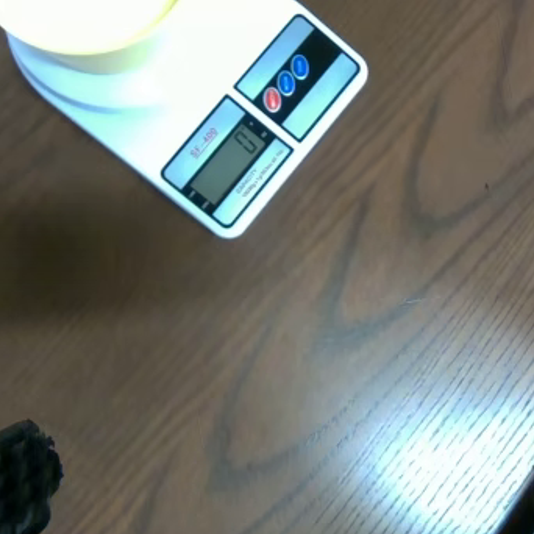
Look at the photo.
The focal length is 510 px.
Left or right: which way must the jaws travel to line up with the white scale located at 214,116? Should be left.
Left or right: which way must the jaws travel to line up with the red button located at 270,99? Should be left.
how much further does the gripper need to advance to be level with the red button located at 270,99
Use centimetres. 27cm more.
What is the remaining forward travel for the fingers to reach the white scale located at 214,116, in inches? Approximately 10in.
